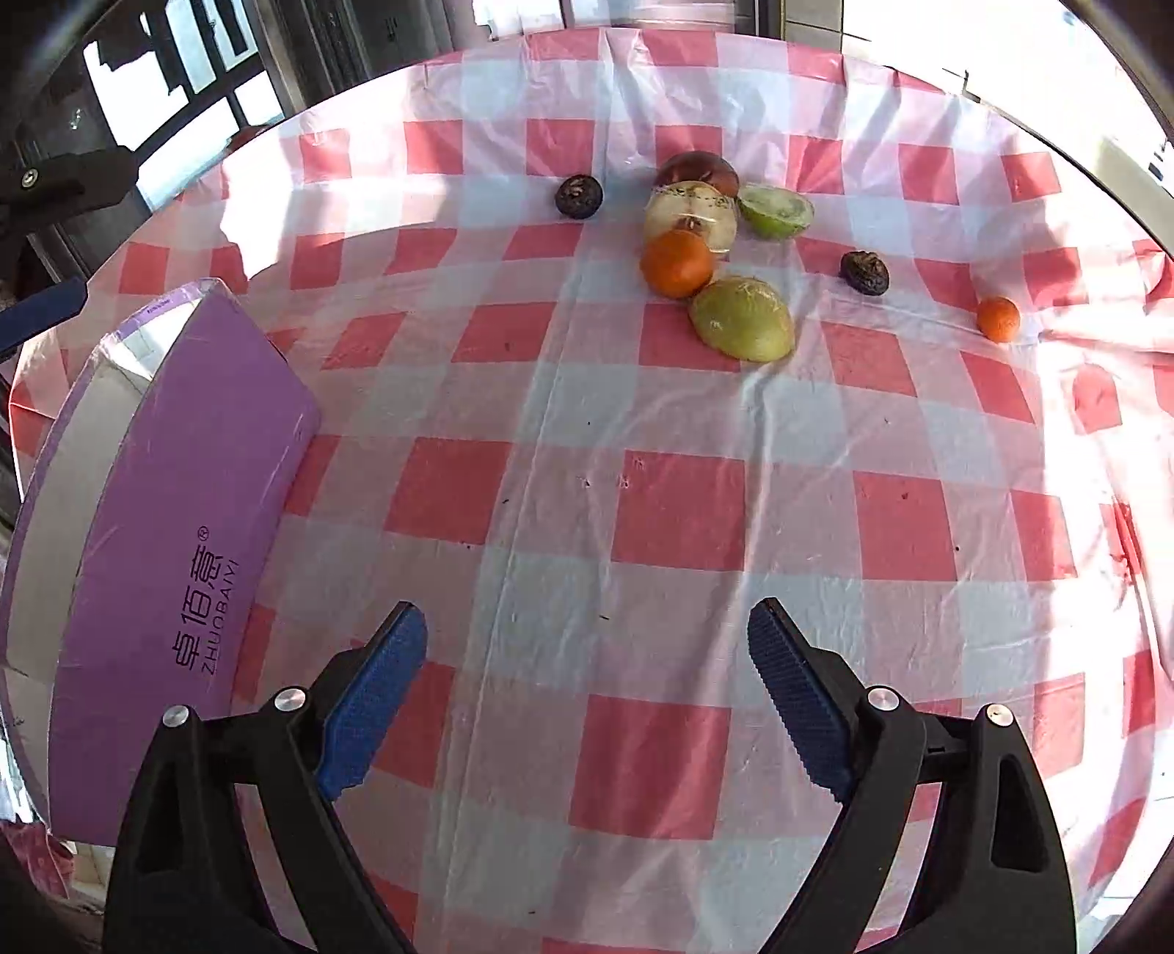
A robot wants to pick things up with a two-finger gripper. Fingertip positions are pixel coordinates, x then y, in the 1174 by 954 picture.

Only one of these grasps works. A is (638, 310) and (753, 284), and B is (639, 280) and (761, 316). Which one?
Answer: A

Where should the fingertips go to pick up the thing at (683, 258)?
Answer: [[654, 315], [723, 263]]

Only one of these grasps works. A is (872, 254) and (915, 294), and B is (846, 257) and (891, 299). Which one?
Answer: B

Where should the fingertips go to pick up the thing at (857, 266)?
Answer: [[837, 256], [886, 302]]

